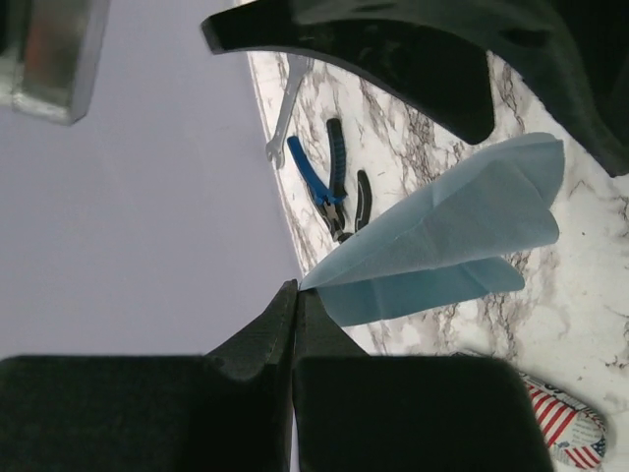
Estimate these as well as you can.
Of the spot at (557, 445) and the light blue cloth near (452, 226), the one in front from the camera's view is the light blue cloth near (452, 226).
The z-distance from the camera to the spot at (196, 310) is 25.2 in.
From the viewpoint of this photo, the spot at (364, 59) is 5.2 in away.
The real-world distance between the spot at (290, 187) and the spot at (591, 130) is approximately 21.7 in.
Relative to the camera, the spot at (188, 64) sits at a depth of 21.8 in.
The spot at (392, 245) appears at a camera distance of 5.6 in.
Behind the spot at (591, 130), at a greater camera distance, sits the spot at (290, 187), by 21.1 in.
